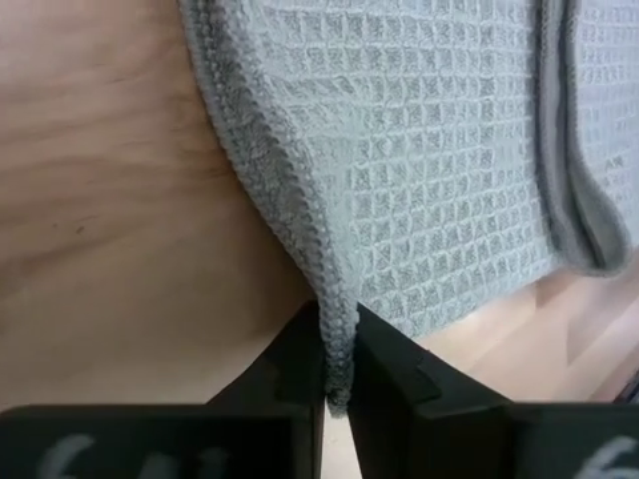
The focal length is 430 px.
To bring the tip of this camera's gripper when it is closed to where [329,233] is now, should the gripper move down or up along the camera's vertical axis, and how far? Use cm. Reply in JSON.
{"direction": "up", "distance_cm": 2.2}

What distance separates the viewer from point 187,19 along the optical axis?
8.1 centimetres

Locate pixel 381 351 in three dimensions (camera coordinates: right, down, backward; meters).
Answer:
(0.011, 0.020, -0.076)

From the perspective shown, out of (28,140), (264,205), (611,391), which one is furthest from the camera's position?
(611,391)

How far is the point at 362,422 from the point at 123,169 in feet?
0.21

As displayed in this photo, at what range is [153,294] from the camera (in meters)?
0.09

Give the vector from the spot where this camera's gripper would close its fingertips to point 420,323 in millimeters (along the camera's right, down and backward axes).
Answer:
(28, 5, -22)

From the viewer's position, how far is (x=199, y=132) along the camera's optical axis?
87 mm

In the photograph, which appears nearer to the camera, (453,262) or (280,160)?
(280,160)

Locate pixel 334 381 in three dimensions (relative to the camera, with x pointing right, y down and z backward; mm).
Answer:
(3, 29, -87)

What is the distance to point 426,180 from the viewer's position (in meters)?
0.13

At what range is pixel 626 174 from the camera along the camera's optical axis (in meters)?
0.20

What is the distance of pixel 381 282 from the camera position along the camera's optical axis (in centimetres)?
12.0

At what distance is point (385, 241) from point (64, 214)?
7.8 cm

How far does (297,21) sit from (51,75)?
0.05 m

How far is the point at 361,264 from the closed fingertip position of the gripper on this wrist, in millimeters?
17

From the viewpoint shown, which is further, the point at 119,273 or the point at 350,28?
the point at 350,28

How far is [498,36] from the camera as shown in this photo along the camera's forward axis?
13.8cm

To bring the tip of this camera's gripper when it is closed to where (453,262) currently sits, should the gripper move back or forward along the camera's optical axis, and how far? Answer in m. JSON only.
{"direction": "forward", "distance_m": 0.028}

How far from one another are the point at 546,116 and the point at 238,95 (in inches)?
4.75

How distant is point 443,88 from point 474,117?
1.7 cm

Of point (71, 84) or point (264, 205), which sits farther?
point (264, 205)

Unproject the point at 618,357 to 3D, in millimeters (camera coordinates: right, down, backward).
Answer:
(171, 68, -257)

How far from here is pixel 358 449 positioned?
0.09 metres

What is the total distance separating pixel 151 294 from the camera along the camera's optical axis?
0.280 feet

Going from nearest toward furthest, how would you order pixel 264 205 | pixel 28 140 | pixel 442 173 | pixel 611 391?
pixel 28 140, pixel 264 205, pixel 442 173, pixel 611 391

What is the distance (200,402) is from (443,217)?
3.41 inches
